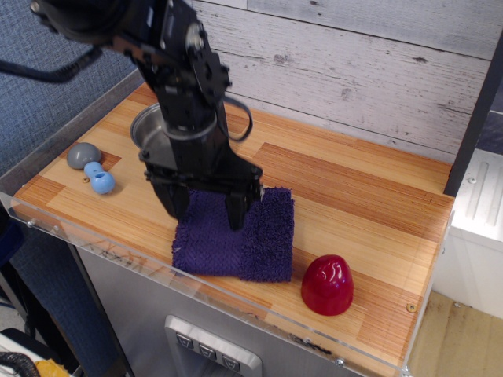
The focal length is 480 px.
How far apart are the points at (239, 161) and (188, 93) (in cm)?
8.2
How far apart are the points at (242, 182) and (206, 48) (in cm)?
11.4
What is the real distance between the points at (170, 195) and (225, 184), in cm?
4.9
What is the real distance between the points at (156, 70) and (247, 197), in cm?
11.9
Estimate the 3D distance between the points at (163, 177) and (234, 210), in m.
0.06
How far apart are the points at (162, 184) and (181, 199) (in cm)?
3.5
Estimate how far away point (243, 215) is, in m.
0.39
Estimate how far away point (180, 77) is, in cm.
31.4
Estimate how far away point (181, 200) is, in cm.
41.7
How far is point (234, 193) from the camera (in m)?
0.37
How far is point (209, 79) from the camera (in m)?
0.30
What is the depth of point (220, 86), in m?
0.33
